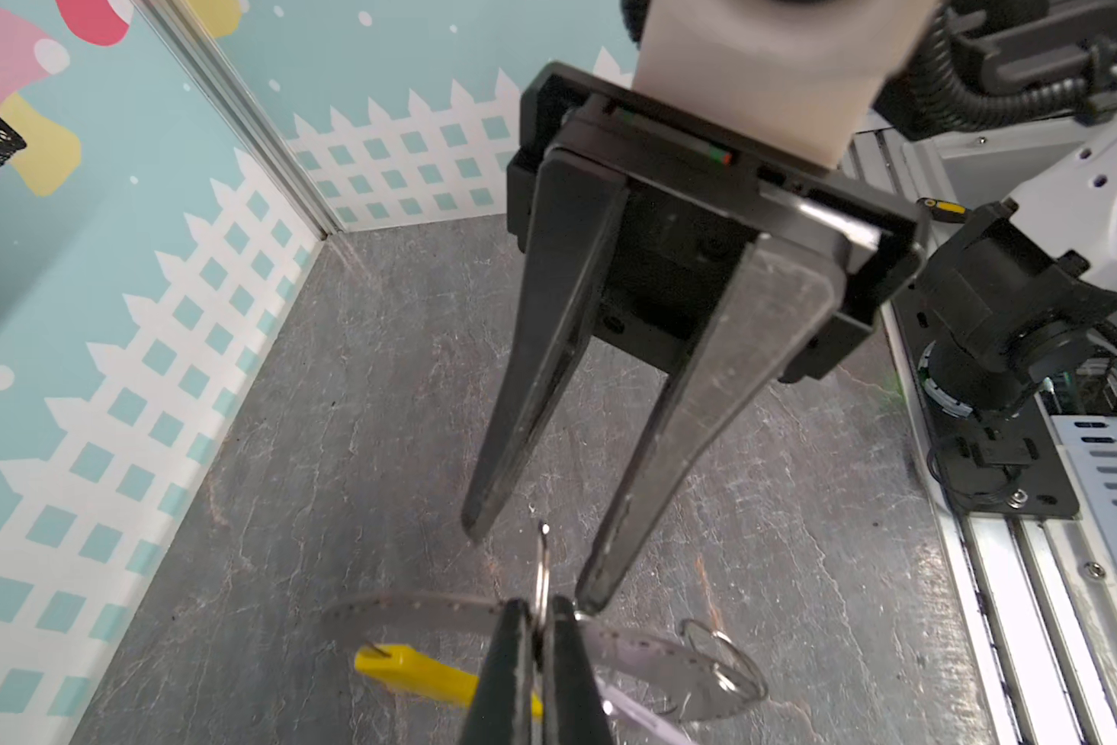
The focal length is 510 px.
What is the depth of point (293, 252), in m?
0.779
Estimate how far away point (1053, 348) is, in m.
0.290
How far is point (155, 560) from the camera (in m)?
0.567
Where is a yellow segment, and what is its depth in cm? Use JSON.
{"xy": [46, 164], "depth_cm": 49.2}
